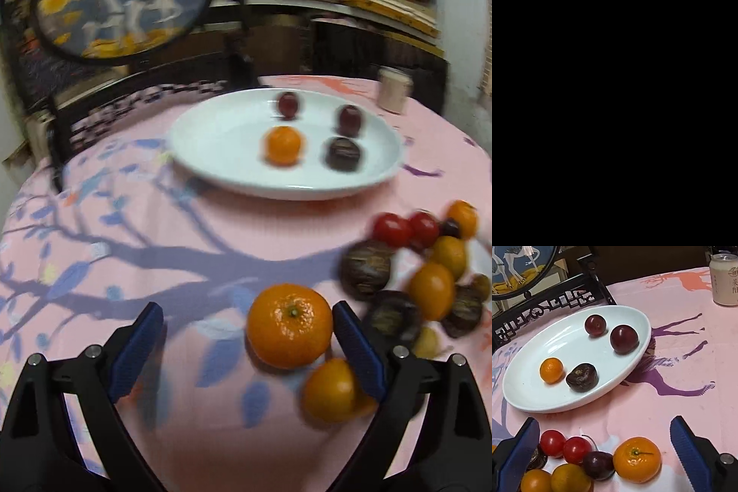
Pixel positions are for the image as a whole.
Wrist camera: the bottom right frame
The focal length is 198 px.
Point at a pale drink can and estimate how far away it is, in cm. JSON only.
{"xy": [727, 279], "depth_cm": 26.8}
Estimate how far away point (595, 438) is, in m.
0.204
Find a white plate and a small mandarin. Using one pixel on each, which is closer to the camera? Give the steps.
White plate: pixel (557, 340), depth: about 39.3 cm
Small mandarin: pixel (551, 370), depth: about 27.8 cm
Depths: 27.8 < 39.3
Answer: small mandarin
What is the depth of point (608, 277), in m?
1.106
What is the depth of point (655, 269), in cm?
99.6
